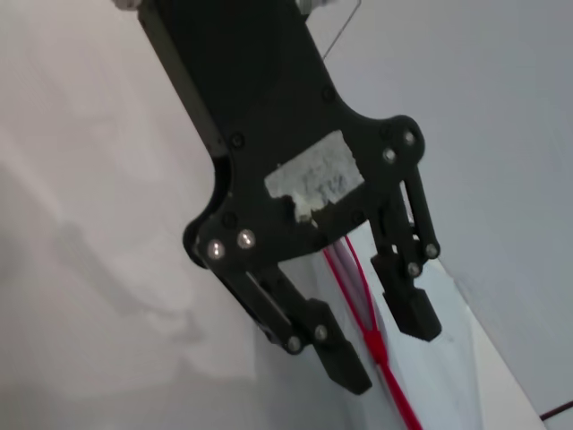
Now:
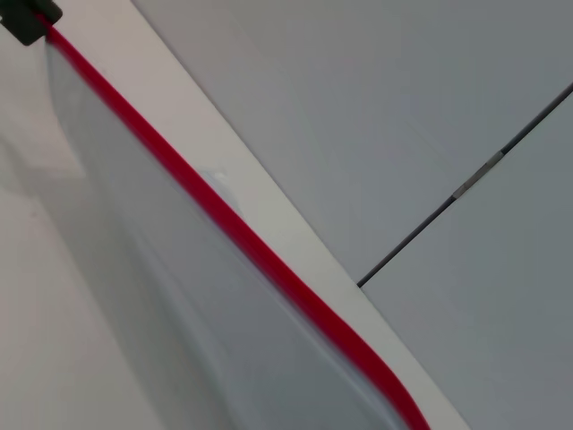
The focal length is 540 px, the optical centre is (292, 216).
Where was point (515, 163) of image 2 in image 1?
out of view
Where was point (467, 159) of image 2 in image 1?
out of view
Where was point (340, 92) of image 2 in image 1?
[554, 209]
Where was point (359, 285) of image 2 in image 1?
[540, 415]
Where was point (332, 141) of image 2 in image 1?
[534, 257]
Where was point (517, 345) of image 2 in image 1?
out of view
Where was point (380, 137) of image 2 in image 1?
out of view
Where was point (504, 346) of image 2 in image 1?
out of view
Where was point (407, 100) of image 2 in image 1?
out of view
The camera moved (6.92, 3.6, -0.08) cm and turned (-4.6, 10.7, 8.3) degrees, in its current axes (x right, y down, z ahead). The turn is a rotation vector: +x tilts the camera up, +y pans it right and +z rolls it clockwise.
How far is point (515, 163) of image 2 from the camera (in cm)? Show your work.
In image 1: out of view, so can't triangulate
Depth ~ 34.2 cm
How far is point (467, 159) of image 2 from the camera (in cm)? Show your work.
In image 1: out of view, so can't triangulate
Depth ~ 36.1 cm
